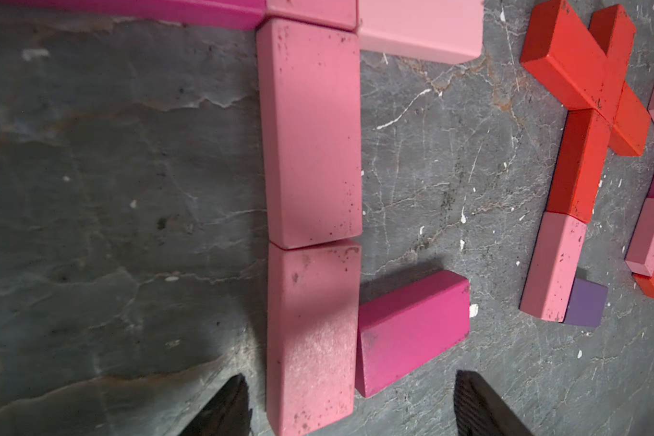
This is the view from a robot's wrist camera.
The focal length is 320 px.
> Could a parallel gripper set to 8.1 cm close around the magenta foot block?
yes
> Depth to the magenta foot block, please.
about 13.2 cm
